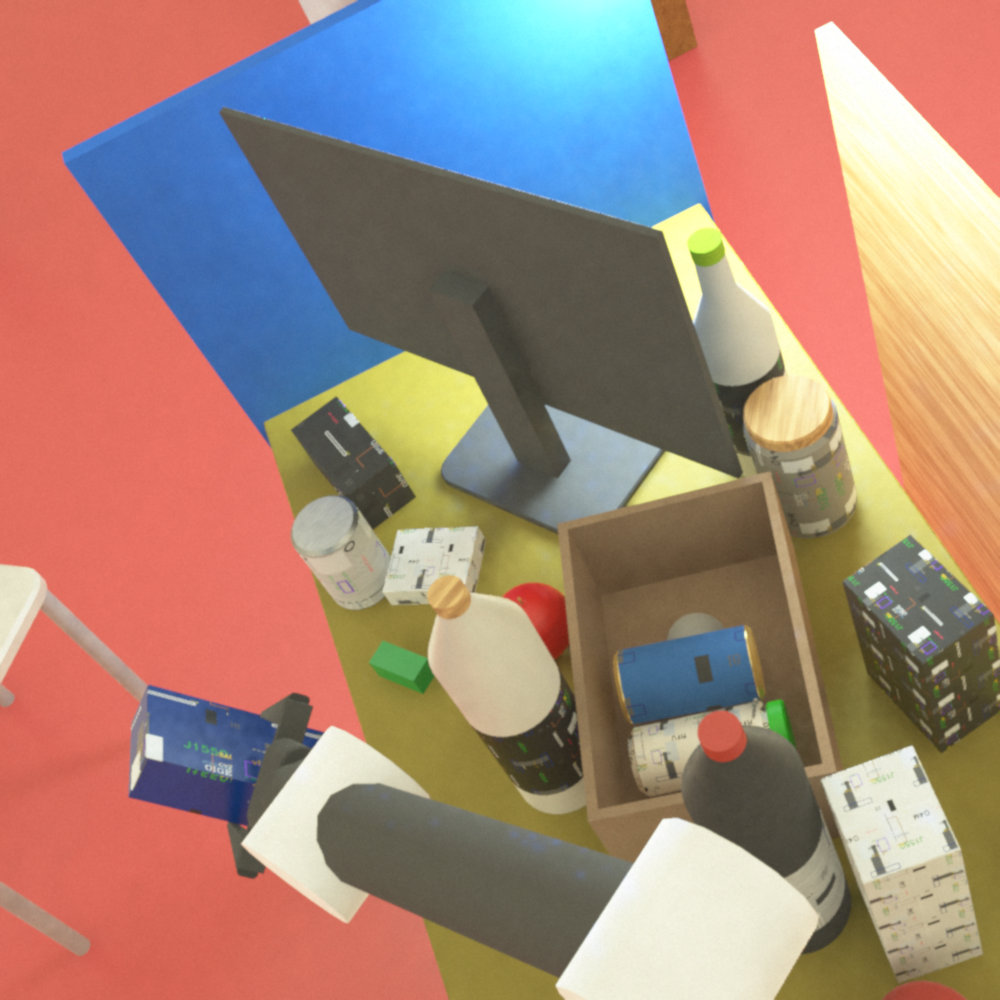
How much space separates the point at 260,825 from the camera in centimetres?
92.5

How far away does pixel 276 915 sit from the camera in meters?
2.25

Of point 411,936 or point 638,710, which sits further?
point 411,936

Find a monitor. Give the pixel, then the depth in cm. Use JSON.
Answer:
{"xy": [509, 315], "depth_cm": 138.9}

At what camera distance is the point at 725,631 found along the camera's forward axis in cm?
129.6

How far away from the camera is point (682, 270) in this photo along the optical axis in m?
1.69

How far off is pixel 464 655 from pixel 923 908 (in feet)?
1.25

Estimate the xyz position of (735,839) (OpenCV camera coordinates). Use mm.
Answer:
(162, 234, 1033)

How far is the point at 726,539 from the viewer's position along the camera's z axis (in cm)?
140.6

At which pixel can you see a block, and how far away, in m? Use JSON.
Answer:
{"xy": [402, 667], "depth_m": 1.464}

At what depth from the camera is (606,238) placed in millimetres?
1178

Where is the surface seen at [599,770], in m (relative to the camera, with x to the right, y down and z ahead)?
(0.083, 0.226, 1.250)

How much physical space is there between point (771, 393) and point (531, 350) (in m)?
0.23

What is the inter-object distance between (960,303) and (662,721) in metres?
0.60

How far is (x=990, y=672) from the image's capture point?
1.21 metres

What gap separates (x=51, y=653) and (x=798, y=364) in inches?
65.37

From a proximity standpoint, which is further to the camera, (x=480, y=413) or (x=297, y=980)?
(x=297, y=980)

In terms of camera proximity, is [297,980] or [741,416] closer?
[741,416]

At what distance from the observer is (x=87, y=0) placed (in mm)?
4062
